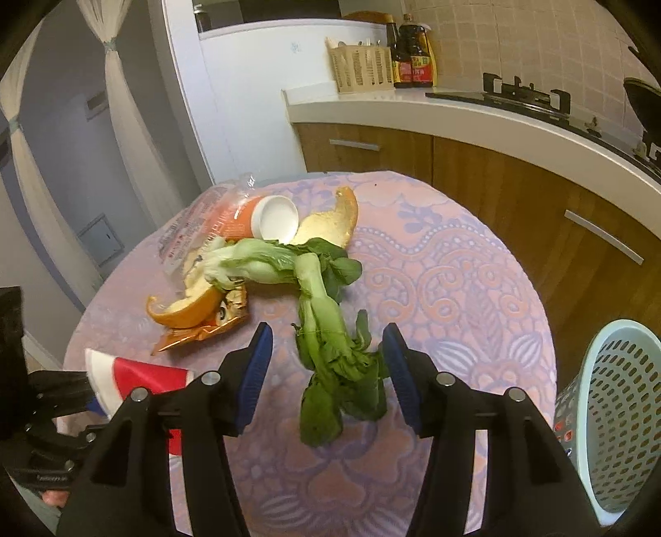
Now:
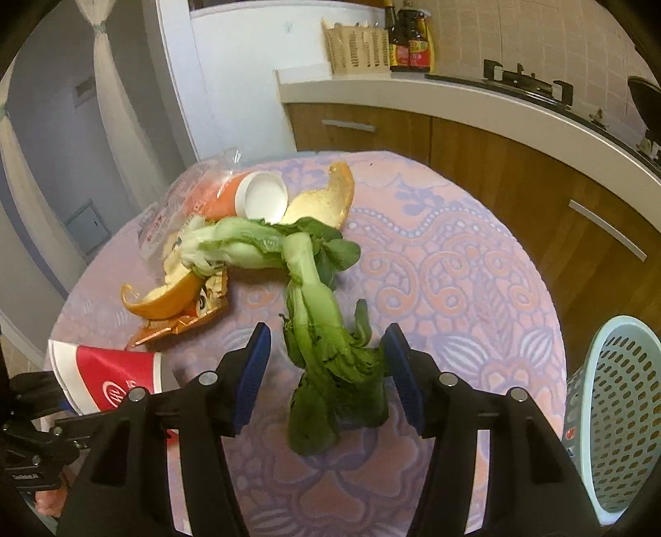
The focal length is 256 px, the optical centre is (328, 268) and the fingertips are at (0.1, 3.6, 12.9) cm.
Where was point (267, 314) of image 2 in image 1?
[282, 324]
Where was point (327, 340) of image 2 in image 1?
[332, 344]
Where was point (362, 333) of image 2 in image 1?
[361, 338]
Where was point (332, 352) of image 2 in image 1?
[335, 354]
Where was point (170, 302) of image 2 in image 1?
[194, 313]
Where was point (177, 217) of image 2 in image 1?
[198, 237]
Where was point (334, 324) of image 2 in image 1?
[338, 330]
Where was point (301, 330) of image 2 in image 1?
[310, 336]
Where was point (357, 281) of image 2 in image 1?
[361, 295]
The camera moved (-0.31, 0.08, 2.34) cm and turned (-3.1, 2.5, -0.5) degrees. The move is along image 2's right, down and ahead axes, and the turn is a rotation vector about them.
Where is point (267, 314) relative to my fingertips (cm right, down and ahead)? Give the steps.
Same point in image 1: (282, 324)
Lens distortion: small
With the camera's turn undone = (282, 324) rotated by (3.1, -2.5, 0.5) degrees = (270, 310)
Parallax in y = 310 - 314 = -4 px, too small to triangulate
Depth by eye: about 17.4 cm
Right of the camera: about -4.3 cm
Down from the camera: about 3.2 cm
From the fingertips = (right, down, depth) - fingertips = (-4.3, 3.2, 17.4) - (0.1, 3.6, 12.9) = (-4.4, -0.4, 4.5) cm
Would the fingertips close on that exact spot? no
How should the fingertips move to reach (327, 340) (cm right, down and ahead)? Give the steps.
Same point in image 1: (332, 344)
Lens distortion: small
With the camera's turn undone = (332, 344) rotated by (3.1, -2.5, 0.5) degrees = (320, 329)
Parallax in y = 329 - 340 = -11 px
Pixels from centre = 329 - 268 = 61 px
Depth = (focal length * move down - pixels from centre * move ahead) / parallax = (256 * 0.08 - 61 * 2.34) / (-11) = (20.48 - 142.74) / (-11) = -122.26 / (-11) = 11.1 cm
Right of the camera = (x - centre x) * depth / focal length = (327 - 328) * 11.1 / 256 = 0.0 cm
Down from the camera = (y - centre y) * depth / focal length = (340 - 268) * 11.1 / 256 = 3.1 cm
From the fingertips = (right, down, depth) - fingertips = (0.0, 3.1, 11.1) - (0.1, 3.6, 12.9) = (-0.1, -0.5, -1.8) cm
Would the fingertips close on that exact spot? yes
